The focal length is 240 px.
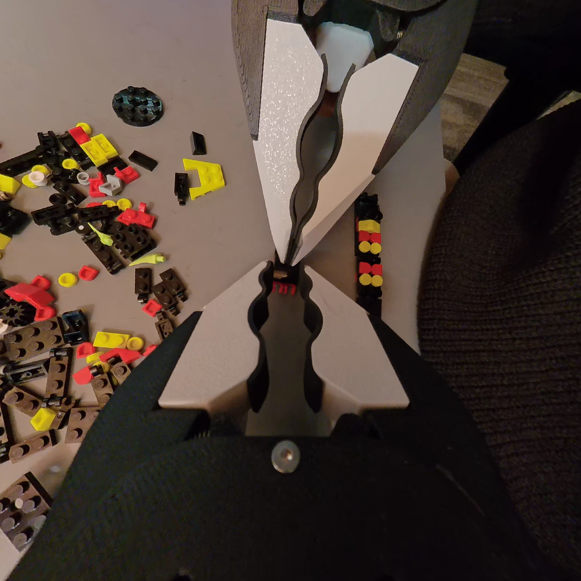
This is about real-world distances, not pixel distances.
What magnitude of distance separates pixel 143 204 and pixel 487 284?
223 millimetres

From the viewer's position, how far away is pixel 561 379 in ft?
0.41

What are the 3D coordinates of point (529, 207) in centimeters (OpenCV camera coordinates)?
(15.9, -5.5, 16.2)

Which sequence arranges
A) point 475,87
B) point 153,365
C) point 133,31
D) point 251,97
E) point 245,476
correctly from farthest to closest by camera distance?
point 475,87, point 133,31, point 251,97, point 153,365, point 245,476

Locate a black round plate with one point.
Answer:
(137,106)

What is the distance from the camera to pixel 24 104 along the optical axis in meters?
0.16

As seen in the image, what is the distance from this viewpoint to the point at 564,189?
14.3 cm

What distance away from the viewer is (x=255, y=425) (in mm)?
139

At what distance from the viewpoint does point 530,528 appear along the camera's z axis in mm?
127

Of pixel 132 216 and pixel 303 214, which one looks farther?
pixel 303 214

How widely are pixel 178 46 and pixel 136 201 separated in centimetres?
14.6

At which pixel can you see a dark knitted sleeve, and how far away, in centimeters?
(503,314), 14.2 centimeters

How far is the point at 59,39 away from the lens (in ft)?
0.59

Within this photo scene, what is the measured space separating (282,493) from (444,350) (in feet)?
0.47

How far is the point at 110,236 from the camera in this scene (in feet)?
0.47

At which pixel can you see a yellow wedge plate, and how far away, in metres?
[206,177], 0.169 metres

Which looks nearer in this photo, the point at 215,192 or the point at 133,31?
the point at 215,192

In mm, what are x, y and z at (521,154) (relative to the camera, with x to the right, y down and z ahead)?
(173, -102, 183)

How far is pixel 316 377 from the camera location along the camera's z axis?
7.2cm

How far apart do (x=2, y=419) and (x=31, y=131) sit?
173 mm
